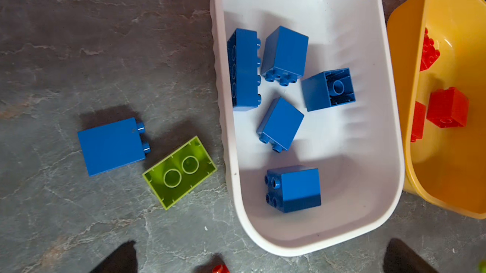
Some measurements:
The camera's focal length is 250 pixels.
Where should a robot be, right or left of the yellow-orange plastic tub located at (456, 160), to push it away from the side edge of the picture it's nearest?
Right
Where should a text box go to avoid covering the yellow-orange plastic tub located at (456, 160), right or left?
Left
If the camera pans right, does the blue lego located at (113, 147) leave the frame earlier or later than whatever is at the centre right now?
Earlier
If the blue lego located at (113, 147) tows the blue brick located at (282, 119) behind it, which way is the pair heading in the image, left or right?
Left
